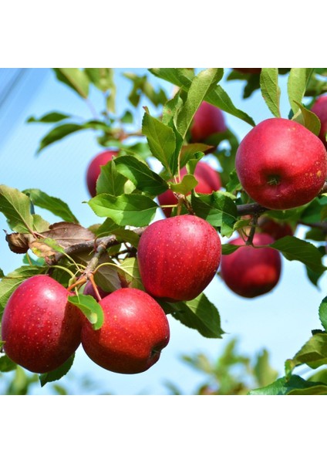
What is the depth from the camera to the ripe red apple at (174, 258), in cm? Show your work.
Edges: (180, 215), (180, 301)
Actual size across the line of sight ≈ 6.6 cm
Size in pixels = 301 − 215 = 86 px
Focal length ≈ 2000 px
Distance from the camera = focal length × actual size ÷ size in pixels = 2000 × 6.6 ÷ 86 = 153.5 cm
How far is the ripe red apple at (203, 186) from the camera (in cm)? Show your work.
Edges: (158, 202), (216, 170)
Actual size across the line of sight ≈ 6.3 cm
Size in pixels = √((216 − 158)² + (202 − 170)²) = 66 px
Distance from the camera = focal length × actual size ÷ size in pixels = 2000 × 6.3 ÷ 66 = 190.9 cm
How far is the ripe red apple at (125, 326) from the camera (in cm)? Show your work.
Edges: (81, 332), (170, 332)
Actual size across the line of sight ≈ 6.7 cm
Size in pixels = 170 − 81 = 89 px
Distance from the camera = focal length × actual size ÷ size in pixels = 2000 × 6.7 ÷ 89 = 150.6 cm
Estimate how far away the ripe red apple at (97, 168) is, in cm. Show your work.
Edges: (115, 150), (91, 197)
Actual size across the line of sight ≈ 5.4 cm
Size in pixels = √((115 − 91)² + (197 − 150)²) = 53 px
Distance from the camera = focal length × actual size ÷ size in pixels = 2000 × 5.4 ÷ 53 = 203.8 cm
